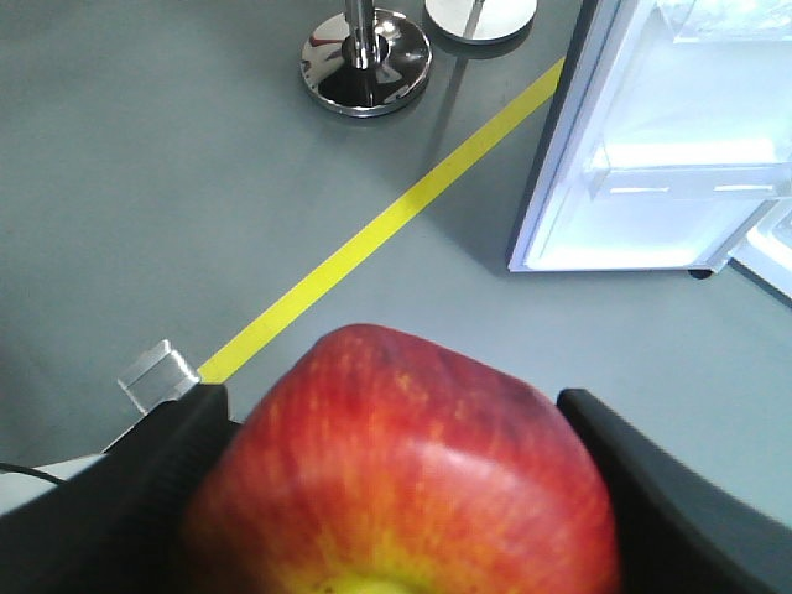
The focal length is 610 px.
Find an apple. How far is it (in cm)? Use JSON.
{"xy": [397, 467], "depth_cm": 8.4}
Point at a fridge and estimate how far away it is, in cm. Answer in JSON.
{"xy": [661, 170], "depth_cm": 79.5}
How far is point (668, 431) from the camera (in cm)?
108.0
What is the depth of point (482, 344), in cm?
116.4
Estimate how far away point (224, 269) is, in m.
1.257
